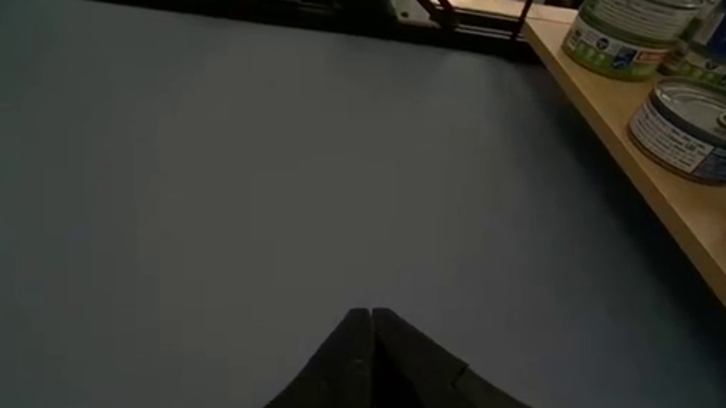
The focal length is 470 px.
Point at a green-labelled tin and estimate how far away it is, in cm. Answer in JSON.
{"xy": [623, 59], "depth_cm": 39.2}
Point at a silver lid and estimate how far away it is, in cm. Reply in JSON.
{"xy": [705, 107], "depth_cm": 31.9}
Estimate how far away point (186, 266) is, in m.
0.255
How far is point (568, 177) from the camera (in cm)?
37.2
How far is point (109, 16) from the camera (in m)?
0.423
